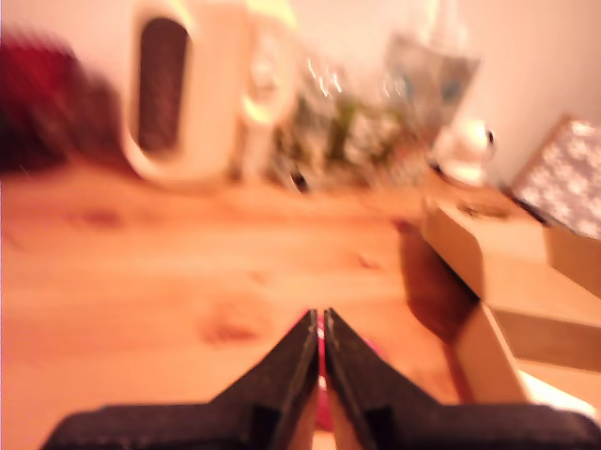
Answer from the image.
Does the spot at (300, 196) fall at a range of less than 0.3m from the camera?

no

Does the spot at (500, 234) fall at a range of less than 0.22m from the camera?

no

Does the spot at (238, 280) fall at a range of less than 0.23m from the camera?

no

